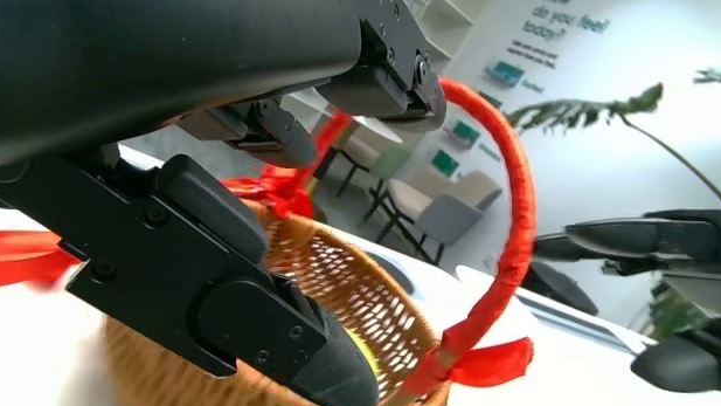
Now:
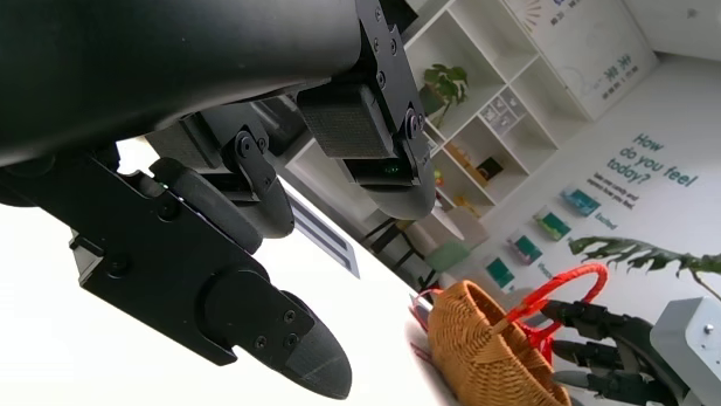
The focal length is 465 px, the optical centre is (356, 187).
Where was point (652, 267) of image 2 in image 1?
[586, 122]
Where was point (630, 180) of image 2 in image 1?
[547, 39]
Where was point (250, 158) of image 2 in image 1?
moved
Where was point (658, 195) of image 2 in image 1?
[576, 49]
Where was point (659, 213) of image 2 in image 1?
[580, 65]
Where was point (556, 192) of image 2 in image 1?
[481, 69]
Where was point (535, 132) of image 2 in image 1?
[447, 13]
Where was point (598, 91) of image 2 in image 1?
out of view
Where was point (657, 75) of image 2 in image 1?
out of view
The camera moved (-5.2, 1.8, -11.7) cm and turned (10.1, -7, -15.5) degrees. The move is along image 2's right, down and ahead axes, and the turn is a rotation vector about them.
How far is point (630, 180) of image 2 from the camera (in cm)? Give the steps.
Same point in image 1: (547, 39)
Lens distortion: small
Corrected for the turn = (547, 39) rotated by (-10.1, 7, 15.5) degrees = (633, 183)
Shift in x = 633 − 630 = 3 px, too small to triangulate
Depth by eye ≈ 325.0 cm
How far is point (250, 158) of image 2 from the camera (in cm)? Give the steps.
Same point in image 1: it moved, so can't triangulate
Depth by eye ≈ 15.0 cm
